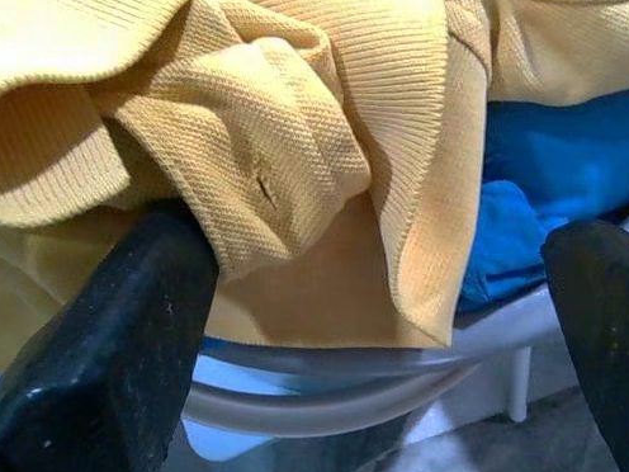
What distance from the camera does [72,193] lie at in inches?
2.96

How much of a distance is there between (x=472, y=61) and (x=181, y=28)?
2.45 inches

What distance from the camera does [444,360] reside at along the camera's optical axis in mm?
148

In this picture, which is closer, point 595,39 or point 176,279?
point 176,279

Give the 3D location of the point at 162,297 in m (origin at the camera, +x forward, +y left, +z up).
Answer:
(0.074, 0.021, -0.009)

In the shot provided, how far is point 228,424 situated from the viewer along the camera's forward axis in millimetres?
222

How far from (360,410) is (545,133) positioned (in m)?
0.15

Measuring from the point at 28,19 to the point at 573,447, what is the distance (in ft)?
2.67

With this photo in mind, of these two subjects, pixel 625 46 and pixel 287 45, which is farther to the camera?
pixel 625 46

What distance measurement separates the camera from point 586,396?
8.5cm

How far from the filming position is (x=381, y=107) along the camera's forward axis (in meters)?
0.10

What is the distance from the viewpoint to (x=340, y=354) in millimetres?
152

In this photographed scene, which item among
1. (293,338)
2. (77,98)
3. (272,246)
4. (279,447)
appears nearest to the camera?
(77,98)

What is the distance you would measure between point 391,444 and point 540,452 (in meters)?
0.21

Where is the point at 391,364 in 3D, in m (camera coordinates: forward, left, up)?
(0.153, -0.023, -0.038)

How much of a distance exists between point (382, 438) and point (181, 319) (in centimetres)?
69.0

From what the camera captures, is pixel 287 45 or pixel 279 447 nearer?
pixel 287 45

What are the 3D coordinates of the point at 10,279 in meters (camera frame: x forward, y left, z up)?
(0.128, 0.074, -0.011)

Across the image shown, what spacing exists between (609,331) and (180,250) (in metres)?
0.07

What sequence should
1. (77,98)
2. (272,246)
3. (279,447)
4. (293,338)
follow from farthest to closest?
1. (279,447)
2. (293,338)
3. (272,246)
4. (77,98)

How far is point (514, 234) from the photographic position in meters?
0.14

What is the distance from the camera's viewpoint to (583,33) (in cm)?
11.3

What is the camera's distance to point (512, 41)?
11.4 centimetres
